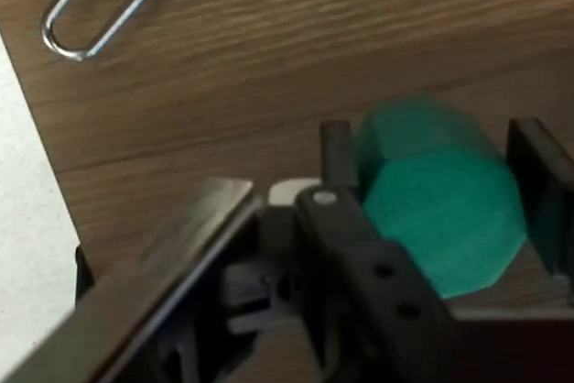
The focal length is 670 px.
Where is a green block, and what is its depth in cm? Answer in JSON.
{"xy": [442, 201], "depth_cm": 14.9}
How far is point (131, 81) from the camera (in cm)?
26.5
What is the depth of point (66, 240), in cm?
108.5
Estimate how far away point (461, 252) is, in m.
0.149
